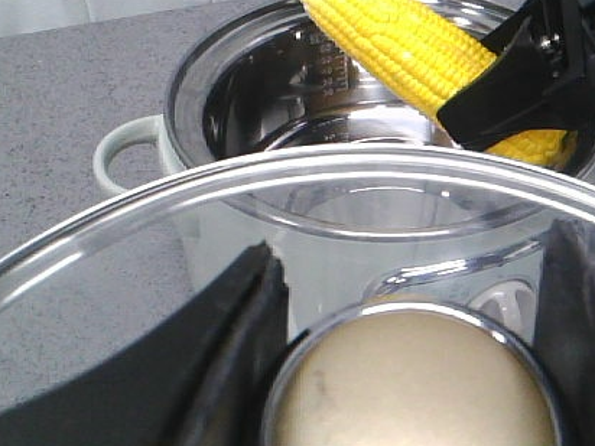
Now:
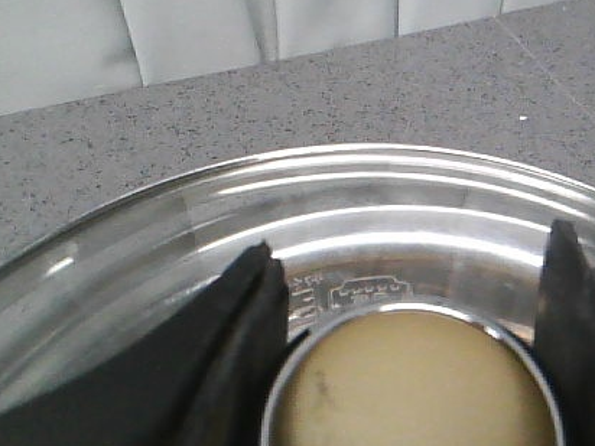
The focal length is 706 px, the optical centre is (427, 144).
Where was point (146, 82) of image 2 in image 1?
[214, 0]
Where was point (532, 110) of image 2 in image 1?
hidden
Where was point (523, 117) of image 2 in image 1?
hidden
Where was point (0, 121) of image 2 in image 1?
[122, 19]
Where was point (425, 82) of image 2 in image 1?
hidden
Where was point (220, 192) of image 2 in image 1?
moved
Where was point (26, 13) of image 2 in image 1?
out of view
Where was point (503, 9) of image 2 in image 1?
out of view
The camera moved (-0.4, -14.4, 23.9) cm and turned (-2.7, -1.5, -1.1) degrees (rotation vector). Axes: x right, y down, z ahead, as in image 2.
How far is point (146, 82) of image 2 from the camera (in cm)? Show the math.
Same point in image 1: (214, 0)
Lens distortion: small
With the camera's turn undone = (214, 0) rotated by (2.7, 1.5, 1.1) degrees = (235, -38)
Disparity in y = -38 - 82 = -120 px
Pixels from centre = -38 - 144 = -182 px
Depth = (focal length * move down - pixels from centre * move ahead) / disparity = (706 * (-14.4) - (-182) * 23.9) / (-120) = (-10166.4 - (-4349.8)) / (-120) = -5816.6 / (-120) = 48.5 cm
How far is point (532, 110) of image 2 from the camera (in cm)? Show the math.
Same point in image 1: hidden, so can't triangulate
Depth by eye ~ 48.7 cm
